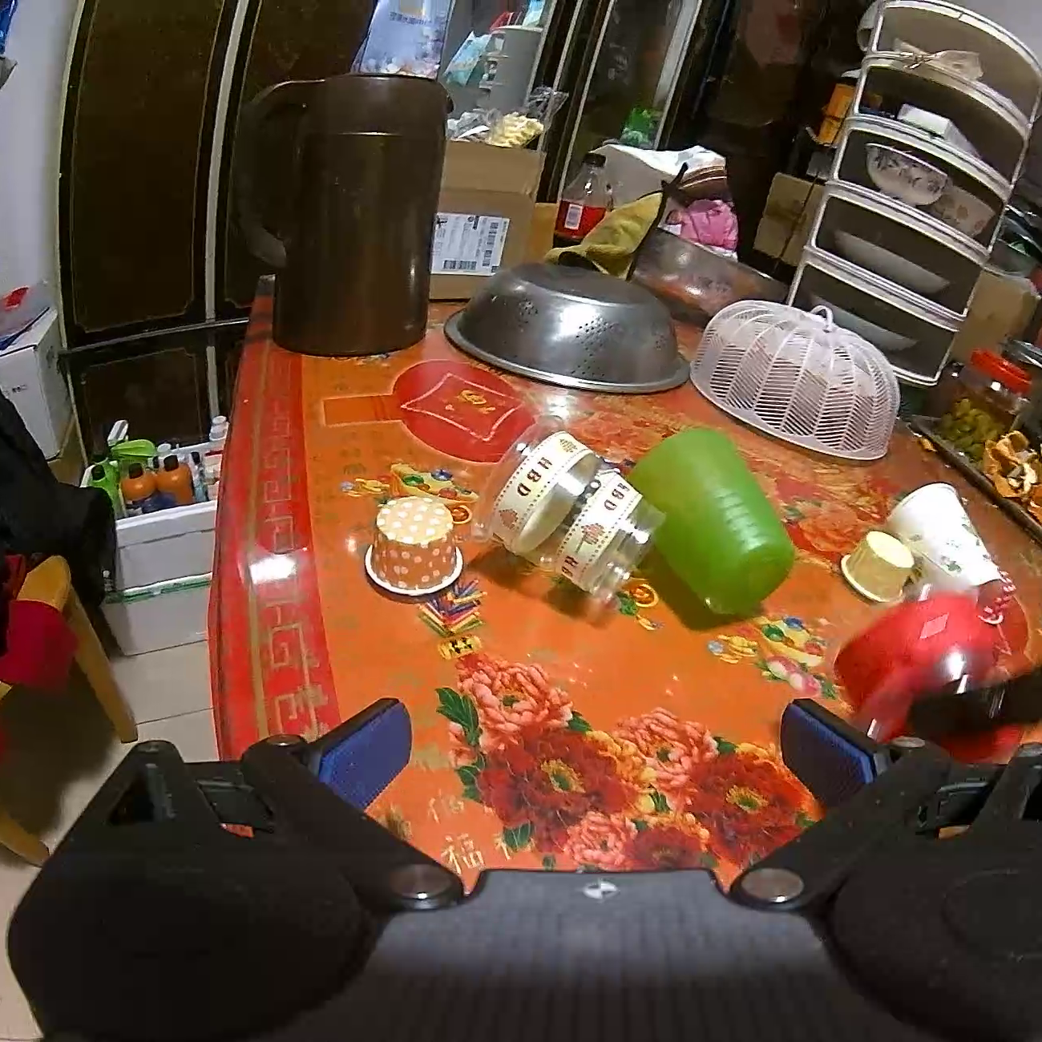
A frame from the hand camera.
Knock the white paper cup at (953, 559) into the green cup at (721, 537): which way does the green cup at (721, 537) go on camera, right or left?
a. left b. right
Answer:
a. left
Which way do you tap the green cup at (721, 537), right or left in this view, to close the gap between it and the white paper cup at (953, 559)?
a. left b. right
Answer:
b. right
